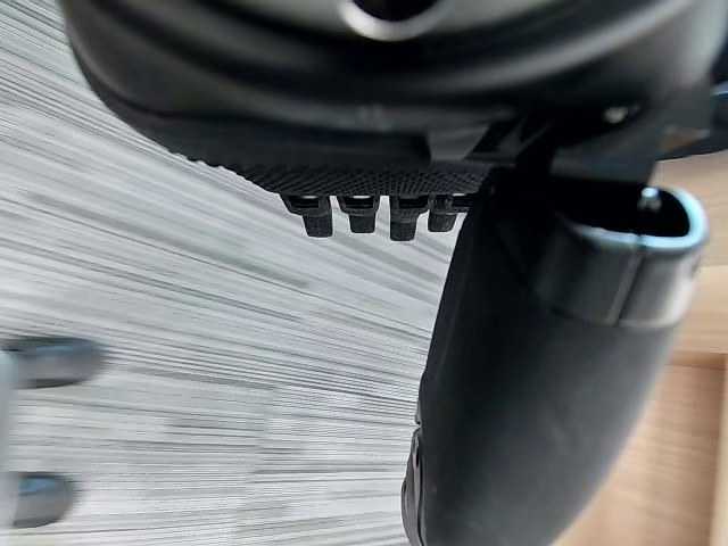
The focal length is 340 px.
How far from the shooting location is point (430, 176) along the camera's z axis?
0.209 ft

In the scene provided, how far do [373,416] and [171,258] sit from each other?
0.52 meters

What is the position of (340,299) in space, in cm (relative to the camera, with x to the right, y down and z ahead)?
(-8.2, 2.2, 72.9)

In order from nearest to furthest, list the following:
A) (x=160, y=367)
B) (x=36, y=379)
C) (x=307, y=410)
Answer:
1. (x=36, y=379)
2. (x=160, y=367)
3. (x=307, y=410)

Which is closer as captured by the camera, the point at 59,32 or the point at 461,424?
the point at 461,424

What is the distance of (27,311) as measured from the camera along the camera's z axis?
0.44m

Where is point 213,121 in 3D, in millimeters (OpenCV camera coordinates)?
(-24, -24, 49)

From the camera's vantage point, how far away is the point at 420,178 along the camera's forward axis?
2.58 inches

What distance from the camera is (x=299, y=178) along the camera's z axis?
0.07 metres

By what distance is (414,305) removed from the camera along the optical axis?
0.86 meters

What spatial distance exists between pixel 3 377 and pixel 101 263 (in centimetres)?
17.8

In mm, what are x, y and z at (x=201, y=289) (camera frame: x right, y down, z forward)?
(-294, 0, 565)

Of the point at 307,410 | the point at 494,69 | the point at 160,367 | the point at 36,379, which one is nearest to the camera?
the point at 494,69

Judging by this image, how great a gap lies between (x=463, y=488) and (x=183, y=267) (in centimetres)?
59.2

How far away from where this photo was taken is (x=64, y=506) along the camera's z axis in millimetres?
450

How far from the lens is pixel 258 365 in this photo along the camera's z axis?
2.032 feet

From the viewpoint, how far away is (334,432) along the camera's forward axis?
714mm

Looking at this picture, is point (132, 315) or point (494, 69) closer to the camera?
point (494, 69)

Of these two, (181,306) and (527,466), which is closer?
(527,466)

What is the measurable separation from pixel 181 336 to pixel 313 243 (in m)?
0.29

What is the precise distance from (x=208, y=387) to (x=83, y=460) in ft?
0.58

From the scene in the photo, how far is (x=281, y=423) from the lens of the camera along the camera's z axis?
2.110ft

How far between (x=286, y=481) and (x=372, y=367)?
0.28 metres
